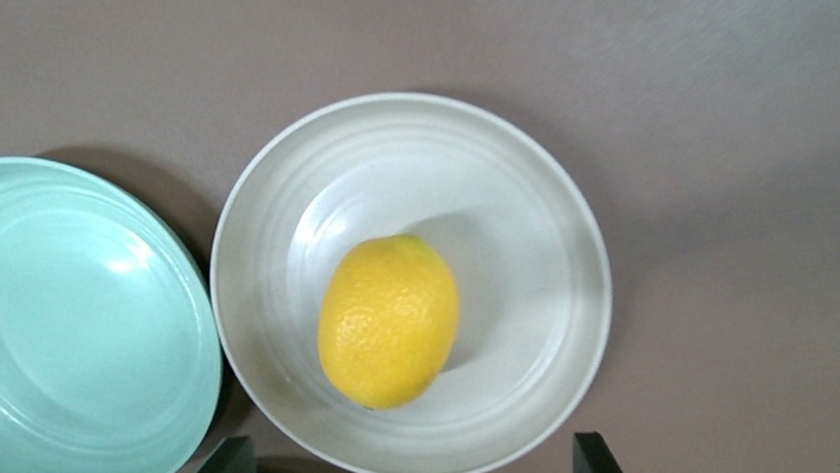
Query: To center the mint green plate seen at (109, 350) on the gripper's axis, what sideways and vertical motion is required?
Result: Shift 18.8 cm to the left and 2.0 cm down.
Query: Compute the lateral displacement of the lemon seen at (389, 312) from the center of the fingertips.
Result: My estimate is 1.4 cm to the left.
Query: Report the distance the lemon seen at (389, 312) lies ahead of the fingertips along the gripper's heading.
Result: 6.5 cm forward.
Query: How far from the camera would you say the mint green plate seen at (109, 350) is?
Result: 31.5 cm.
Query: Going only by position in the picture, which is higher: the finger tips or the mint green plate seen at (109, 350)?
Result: The mint green plate seen at (109, 350) is higher in the picture.
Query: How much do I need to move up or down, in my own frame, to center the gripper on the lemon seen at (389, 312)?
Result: Looks like 2.4 cm up.
